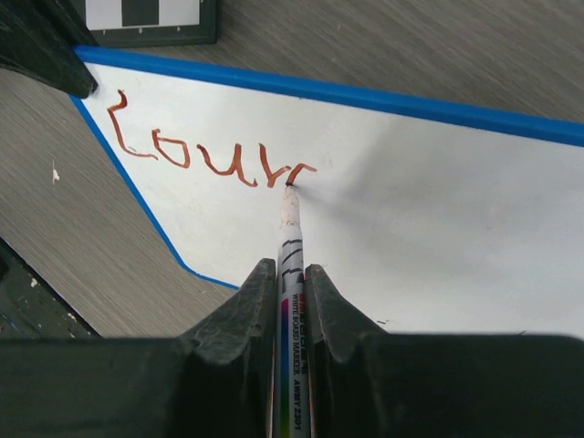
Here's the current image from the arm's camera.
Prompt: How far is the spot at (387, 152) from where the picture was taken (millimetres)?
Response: It's 153 millimetres away.

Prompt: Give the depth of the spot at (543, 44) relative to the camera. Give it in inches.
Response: Roughly 10.7 inches from the viewpoint.

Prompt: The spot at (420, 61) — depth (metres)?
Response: About 0.294 metres from the camera.

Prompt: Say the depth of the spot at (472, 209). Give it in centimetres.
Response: The spot at (472, 209) sits about 16.1 centimetres away.

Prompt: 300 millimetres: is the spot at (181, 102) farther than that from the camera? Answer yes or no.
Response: No

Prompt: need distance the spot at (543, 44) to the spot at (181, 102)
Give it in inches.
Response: They're about 10.1 inches apart.

